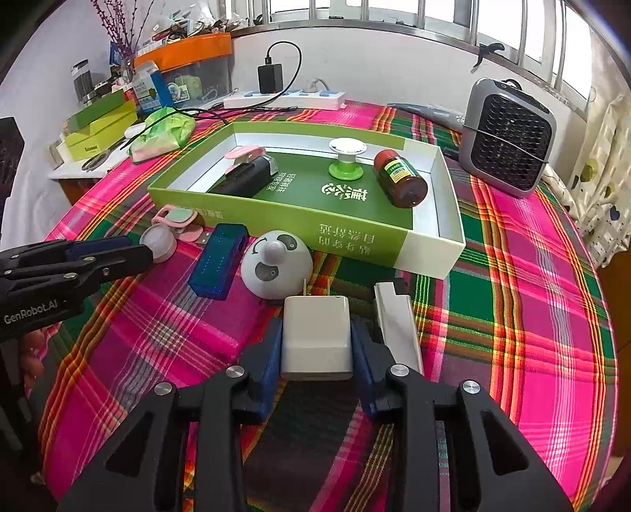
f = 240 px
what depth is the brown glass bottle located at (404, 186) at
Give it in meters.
0.173
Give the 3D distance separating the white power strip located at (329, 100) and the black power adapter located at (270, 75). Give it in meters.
0.140
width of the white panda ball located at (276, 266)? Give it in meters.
0.038
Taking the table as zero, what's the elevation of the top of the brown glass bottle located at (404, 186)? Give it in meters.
0.034
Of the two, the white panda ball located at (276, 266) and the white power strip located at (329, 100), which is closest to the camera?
white panda ball
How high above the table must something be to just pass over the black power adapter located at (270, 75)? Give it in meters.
0.087
